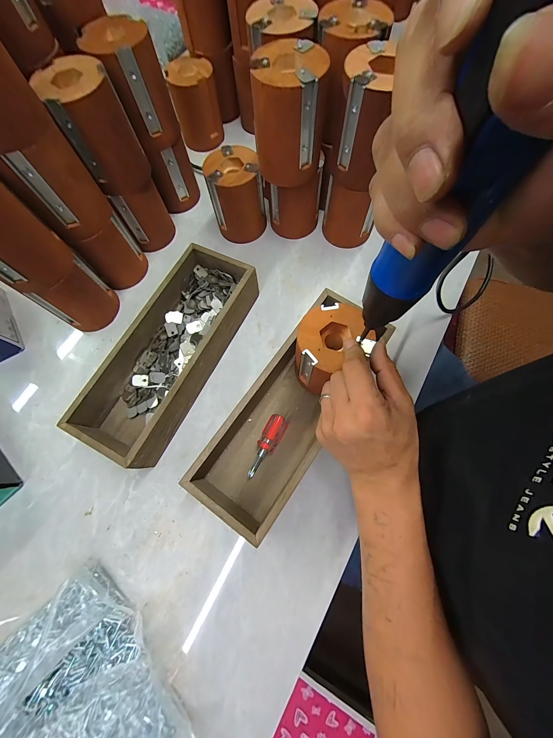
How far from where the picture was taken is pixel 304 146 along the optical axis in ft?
1.037

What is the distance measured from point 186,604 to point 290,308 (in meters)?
0.386

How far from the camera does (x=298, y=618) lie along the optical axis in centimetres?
29.0

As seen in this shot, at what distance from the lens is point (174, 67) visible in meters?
0.455

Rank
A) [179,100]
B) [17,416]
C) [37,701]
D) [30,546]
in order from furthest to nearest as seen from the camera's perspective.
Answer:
[179,100], [17,416], [30,546], [37,701]

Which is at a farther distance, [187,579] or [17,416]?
[17,416]

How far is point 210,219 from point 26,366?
0.369m

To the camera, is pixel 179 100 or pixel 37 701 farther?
pixel 179 100

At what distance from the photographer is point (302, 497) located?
1.072 feet

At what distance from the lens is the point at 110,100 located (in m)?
0.294

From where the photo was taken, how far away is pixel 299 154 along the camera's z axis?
1.053 ft

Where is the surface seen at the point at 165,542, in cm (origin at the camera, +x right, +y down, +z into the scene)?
(-13.0, 20.2, 31.8)

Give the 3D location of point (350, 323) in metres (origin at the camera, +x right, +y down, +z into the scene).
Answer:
(0.076, -0.047, 0.281)

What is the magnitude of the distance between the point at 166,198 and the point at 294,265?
0.814ft

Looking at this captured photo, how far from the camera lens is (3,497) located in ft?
1.054

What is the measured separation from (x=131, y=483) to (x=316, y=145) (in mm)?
468

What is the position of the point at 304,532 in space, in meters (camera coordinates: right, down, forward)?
(0.033, 0.191, 0.318)

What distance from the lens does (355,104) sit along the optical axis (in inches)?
10.91

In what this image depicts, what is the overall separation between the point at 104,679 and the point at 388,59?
2.217ft

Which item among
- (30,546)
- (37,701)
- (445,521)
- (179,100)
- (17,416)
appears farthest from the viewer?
(179,100)

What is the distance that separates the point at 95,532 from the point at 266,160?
49.3 cm

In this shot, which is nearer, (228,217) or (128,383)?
(128,383)

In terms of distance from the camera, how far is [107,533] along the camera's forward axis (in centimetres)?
32.3
